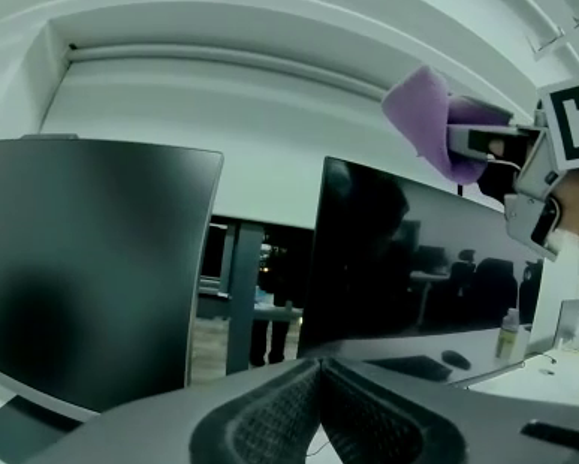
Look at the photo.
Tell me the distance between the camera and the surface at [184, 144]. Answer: Depth: 69.5 cm.
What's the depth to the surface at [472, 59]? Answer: 65.4 cm from the camera.
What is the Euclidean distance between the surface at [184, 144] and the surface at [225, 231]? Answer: 31.6 cm or so.
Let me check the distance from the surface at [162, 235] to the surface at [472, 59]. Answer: Close to 124.6 cm.
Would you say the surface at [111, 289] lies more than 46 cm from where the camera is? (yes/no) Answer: no
